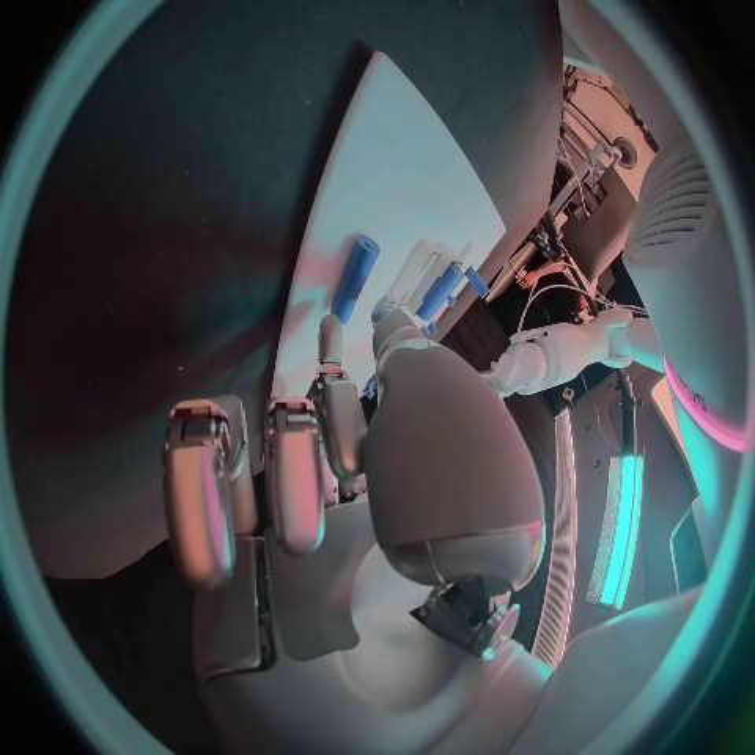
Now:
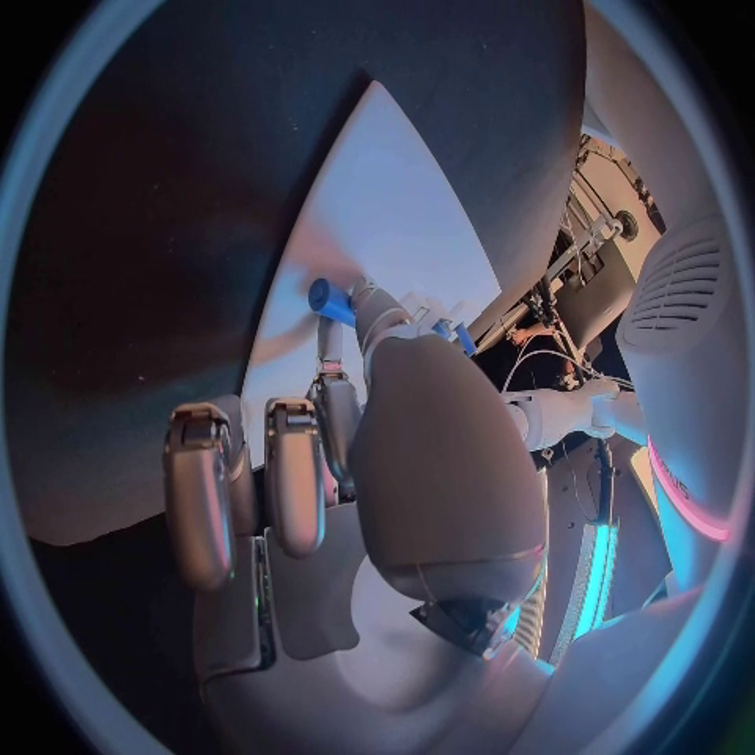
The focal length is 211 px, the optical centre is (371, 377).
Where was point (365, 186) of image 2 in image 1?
[373, 142]
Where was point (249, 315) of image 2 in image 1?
[276, 284]
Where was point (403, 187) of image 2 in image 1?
[406, 138]
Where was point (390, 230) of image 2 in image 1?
[399, 180]
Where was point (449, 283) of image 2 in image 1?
[456, 226]
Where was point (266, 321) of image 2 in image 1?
[294, 286]
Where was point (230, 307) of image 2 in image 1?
[258, 279]
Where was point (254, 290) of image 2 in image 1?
[279, 257]
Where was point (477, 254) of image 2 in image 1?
[479, 193]
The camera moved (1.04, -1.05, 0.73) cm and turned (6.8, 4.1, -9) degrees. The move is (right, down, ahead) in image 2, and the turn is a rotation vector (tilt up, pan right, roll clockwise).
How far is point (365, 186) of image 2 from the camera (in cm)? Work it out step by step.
Same point in image 1: (373, 142)
Lens distortion: too large to triangulate
Estimated depth: about 7.5 cm
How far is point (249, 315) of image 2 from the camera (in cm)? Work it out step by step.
Same point in image 1: (276, 284)
Lens distortion: too large to triangulate
Estimated depth: about 9.7 cm
